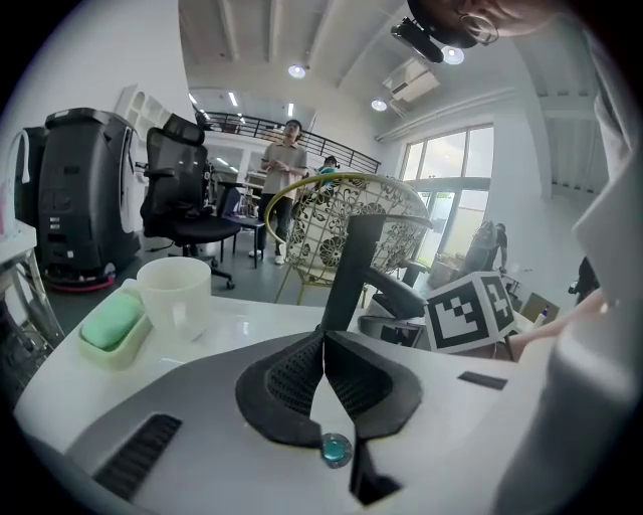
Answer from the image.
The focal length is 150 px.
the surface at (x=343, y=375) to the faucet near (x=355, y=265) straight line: 0.4 ft.
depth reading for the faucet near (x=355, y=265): 0.6 ft.
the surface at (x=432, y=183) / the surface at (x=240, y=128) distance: 20.9 ft.
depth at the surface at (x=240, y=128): 12.7 ft.
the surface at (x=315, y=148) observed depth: 15.1 ft.
